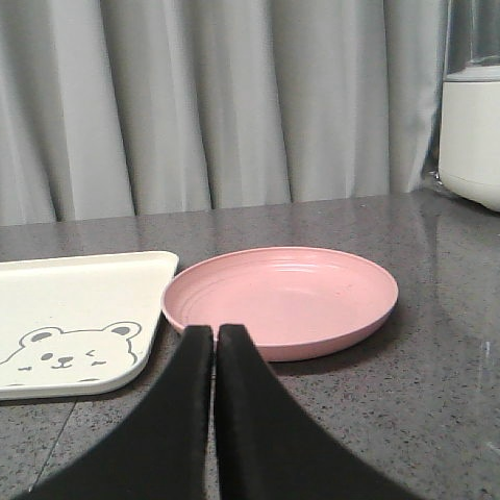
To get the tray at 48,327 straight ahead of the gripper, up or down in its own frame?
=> down
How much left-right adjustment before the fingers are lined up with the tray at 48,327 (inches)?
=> left by 5.8 in
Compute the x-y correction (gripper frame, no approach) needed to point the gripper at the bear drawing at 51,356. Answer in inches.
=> left by 5.1 in, then down by 6.7 in
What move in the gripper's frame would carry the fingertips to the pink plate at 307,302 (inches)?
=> right by 3.3 in, then down by 5.9 in, then forward by 11.9 in
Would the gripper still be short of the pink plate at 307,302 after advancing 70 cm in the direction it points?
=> nope
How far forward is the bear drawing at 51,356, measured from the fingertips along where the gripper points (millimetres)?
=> 252 mm
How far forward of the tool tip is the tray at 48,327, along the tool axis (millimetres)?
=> 304 mm
